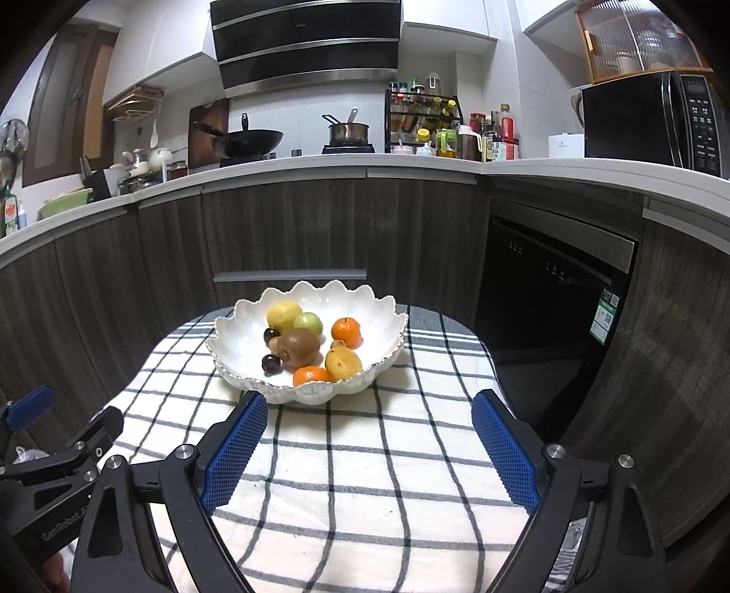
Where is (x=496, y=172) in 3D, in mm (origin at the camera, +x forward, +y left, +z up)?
(663, -358, 401)

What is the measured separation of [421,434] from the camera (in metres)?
0.29

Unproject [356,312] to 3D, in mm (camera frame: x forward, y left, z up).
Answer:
(483, 23, 3)

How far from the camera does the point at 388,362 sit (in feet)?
1.09

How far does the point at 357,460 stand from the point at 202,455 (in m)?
0.23

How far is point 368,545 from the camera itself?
0.568ft

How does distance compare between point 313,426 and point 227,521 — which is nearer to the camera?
point 227,521

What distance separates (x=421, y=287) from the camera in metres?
0.97

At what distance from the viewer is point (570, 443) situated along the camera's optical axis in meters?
0.40

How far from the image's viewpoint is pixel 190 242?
0.88 metres

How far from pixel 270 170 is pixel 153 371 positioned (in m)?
0.69

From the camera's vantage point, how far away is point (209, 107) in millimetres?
1052

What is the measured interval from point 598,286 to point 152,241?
4.559ft

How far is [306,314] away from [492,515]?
36.9 cm

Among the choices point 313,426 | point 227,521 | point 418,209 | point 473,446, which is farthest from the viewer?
point 418,209

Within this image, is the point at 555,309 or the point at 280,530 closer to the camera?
the point at 280,530

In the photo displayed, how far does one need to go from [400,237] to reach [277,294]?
532mm

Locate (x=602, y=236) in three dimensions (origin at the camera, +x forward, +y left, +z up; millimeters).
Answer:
(327, -380, 126)

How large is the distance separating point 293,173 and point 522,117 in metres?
0.84

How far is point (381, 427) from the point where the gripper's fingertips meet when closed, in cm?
19.6

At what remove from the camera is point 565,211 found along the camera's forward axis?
1.388 feet

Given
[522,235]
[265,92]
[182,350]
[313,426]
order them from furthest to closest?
[265,92] > [522,235] > [182,350] > [313,426]

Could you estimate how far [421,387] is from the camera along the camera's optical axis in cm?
36.1

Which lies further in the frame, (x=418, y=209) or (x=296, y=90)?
(x=296, y=90)

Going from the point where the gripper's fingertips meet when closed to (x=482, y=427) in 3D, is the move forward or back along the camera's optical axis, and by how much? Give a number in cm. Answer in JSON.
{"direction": "back", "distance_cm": 3.4}

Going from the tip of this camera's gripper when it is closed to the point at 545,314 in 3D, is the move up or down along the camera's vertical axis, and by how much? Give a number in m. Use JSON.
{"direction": "up", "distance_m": 0.035}

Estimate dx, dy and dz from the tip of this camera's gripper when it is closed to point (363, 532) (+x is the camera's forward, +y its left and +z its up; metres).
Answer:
(0.056, 0.006, -0.147)
